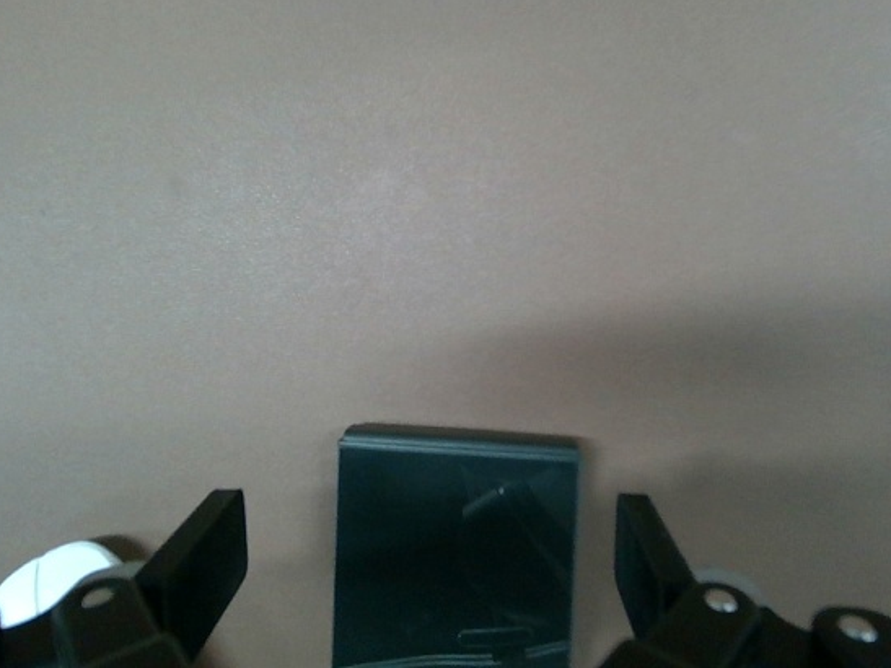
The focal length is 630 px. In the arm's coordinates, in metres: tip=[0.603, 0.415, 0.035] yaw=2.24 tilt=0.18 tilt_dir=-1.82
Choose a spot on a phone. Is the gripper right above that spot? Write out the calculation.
Phone: pixel (460, 546)
Spot straight below the gripper: (451, 479)
Offset right in the image: about 0.002 m
Offset up in the image: about -0.021 m
Image right, in the arm's axes = (cos(yaw), sin(yaw)) = (cos(2.24), sin(2.24)) = (-0.620, 0.784)
Image up, in the arm's axes = (-sin(yaw), cos(yaw)) = (-0.784, -0.620)
Move = offset right * image right + offset up * image up = 0.002 * (-0.620, 0.784) + (-0.021) * (-0.784, -0.620) = (0.015, 0.015) m
Goal = tip + move = (0.603, 0.415) + (0.015, 0.015) = (0.618, 0.430) m
Distance to move = sqrt(0.015^2 + 0.015^2) = 0.021 m
Lined up (within 0.02 m)? 0.021 >= 0.02, so no
